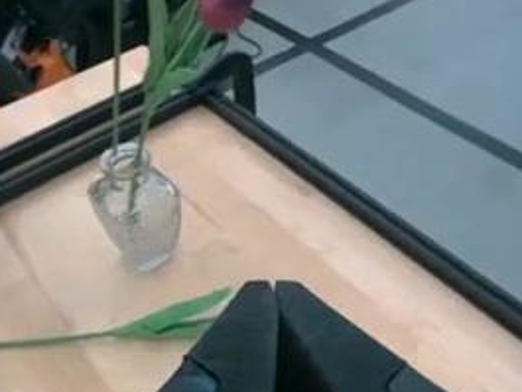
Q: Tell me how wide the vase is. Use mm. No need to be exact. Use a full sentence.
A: Side to side, the width of the vase is about 75 mm.
